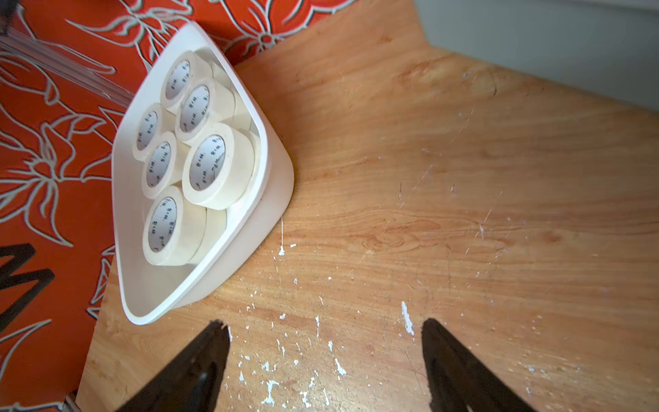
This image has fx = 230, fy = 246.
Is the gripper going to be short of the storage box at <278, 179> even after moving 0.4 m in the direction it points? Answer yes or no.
No
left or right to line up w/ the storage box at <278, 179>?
left
